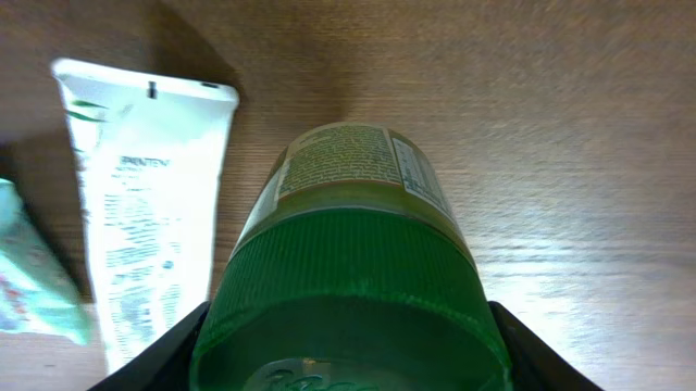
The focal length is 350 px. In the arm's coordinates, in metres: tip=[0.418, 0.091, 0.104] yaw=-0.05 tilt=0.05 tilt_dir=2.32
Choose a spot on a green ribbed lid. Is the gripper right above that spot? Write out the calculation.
Green ribbed lid: at (348, 250)
Where the gripper would land: (353, 176)
Offset right in the image: about 0.001 m
Offset up in the image: about 0.032 m, ignoring height (the point only appears below the landing spot because of the viewpoint)
Image right, in the arm's axes = (cos(yaw), sin(yaw)) = (cos(-0.05), sin(-0.05)) = (0.999, -0.050)
Image up, in the arm's axes = (-sin(yaw), cos(yaw)) = (0.050, 0.999)
Move = offset right * image right + offset up * image up = 0.001 * (0.999, -0.050) + 0.032 * (0.050, 0.999) = (0.003, 0.032) m
Goal = tip + move = (0.418, 0.091) + (0.003, 0.032) = (0.421, 0.123) m
Length of the move = sqrt(0.003^2 + 0.032^2) = 0.032 m
Lined up (within 0.02 m)? 0.032 >= 0.02, so no
